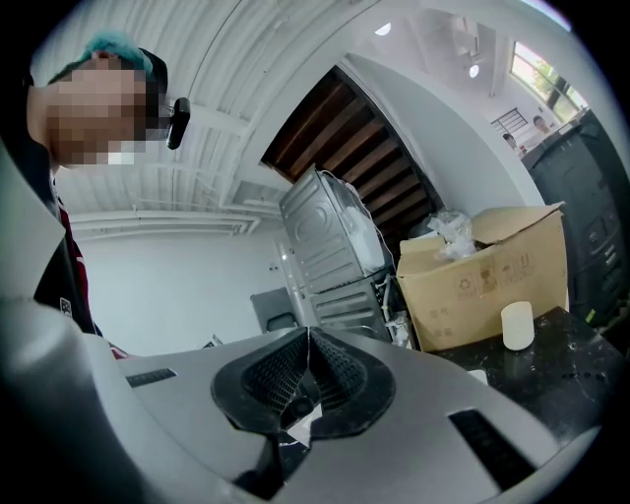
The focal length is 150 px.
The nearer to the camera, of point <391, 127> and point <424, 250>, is point <424, 250>.
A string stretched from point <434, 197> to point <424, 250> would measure 158.7cm.
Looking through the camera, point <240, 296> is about 200.5cm away.
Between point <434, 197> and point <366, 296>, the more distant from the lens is point <434, 197>.
